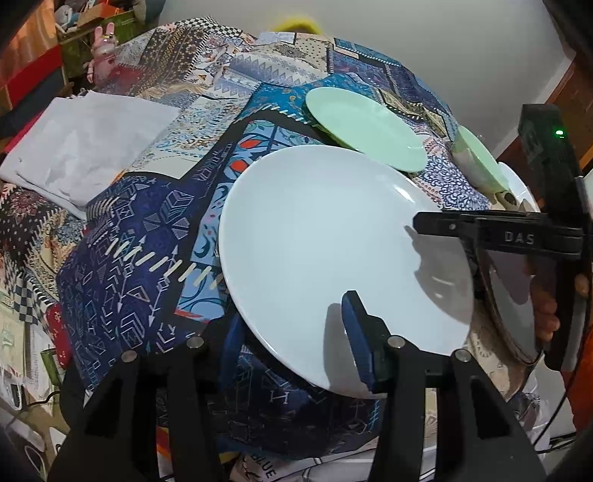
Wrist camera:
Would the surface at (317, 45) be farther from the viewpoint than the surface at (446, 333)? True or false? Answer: True.
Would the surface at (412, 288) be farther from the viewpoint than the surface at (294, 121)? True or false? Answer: False.
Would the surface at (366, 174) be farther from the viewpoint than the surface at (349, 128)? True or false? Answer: False.
